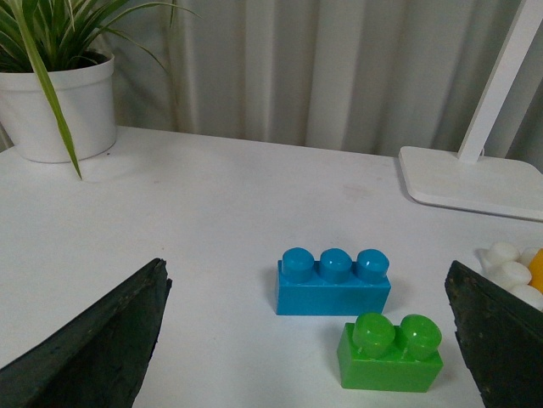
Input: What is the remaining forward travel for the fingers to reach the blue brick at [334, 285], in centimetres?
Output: about 13 cm
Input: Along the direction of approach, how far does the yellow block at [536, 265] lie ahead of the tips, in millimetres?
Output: about 180 mm
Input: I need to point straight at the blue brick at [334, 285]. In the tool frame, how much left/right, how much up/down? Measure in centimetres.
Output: right by 4 cm and down by 13 cm
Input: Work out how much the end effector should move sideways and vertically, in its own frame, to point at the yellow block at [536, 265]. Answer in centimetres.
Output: right by 25 cm and down by 15 cm
